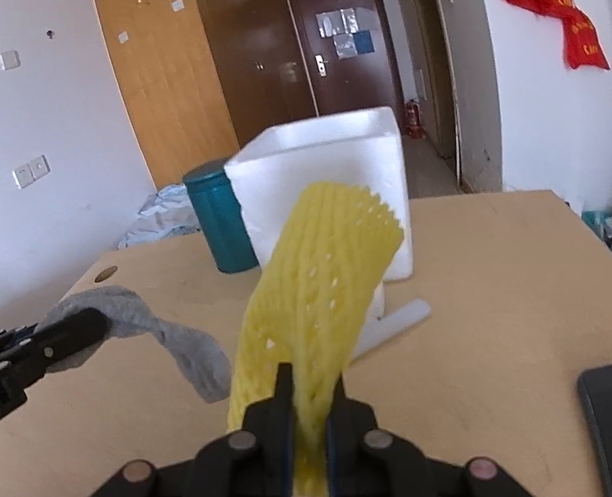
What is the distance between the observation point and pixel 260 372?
118 mm

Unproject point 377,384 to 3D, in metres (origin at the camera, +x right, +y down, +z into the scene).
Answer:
(0.058, 0.109, 0.260)

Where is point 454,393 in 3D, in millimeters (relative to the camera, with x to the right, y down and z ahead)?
(115, 109, 231)

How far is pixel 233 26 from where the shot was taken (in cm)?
171.8

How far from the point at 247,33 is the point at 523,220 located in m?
2.16

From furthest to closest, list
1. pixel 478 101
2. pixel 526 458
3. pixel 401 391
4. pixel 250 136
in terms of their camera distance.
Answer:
pixel 250 136, pixel 478 101, pixel 401 391, pixel 526 458

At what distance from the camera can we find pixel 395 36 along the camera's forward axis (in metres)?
3.27

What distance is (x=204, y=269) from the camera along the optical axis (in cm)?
50.4

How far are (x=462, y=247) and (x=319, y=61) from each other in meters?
3.87

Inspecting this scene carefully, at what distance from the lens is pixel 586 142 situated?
3.968 ft

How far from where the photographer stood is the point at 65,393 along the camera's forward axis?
0.33 m

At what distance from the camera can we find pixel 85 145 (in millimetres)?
1338

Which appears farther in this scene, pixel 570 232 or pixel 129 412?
pixel 570 232

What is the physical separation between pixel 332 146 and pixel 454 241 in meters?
0.21

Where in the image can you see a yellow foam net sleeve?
(319, 296)

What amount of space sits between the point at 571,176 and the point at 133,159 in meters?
2.30

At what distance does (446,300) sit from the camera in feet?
1.06

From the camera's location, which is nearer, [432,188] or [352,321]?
[352,321]
